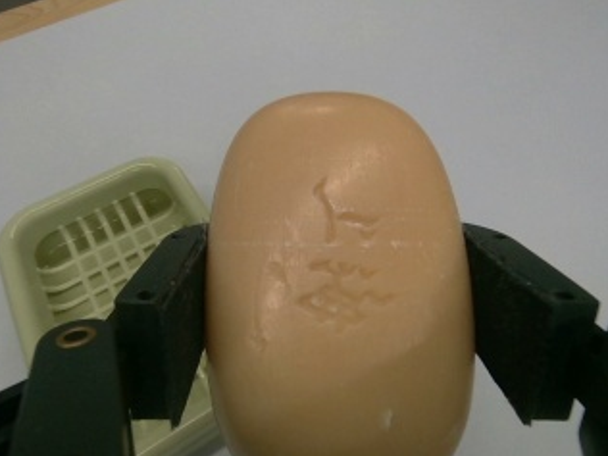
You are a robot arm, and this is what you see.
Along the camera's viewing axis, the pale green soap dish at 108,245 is 18.9 centimetres out.
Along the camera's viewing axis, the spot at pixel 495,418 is 16.9 centimetres out.
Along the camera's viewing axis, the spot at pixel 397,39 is 29.4 centimetres out.
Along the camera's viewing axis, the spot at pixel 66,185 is 22.6 centimetres out.
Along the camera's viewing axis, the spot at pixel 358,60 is 28.2 centimetres out.
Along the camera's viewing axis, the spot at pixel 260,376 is 6.9 centimetres out.
